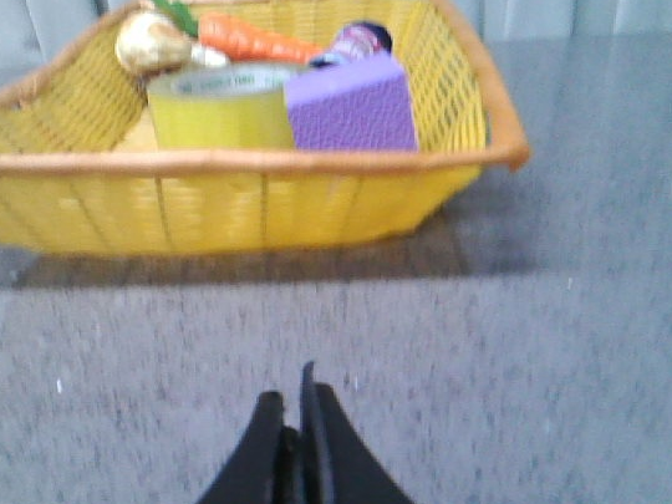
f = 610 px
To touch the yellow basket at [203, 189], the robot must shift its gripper 4.1 centimeters to the left, 0.8 centimeters up and 17.0 centimeters forward.
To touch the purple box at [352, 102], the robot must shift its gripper 2.7 centimeters to the right, 4.2 centimeters up and 20.5 centimeters forward.
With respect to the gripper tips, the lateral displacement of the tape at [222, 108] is 4.1 centimeters to the left.
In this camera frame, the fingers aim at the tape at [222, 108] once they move up.
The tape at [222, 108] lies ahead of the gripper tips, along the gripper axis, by 25.8 centimeters.
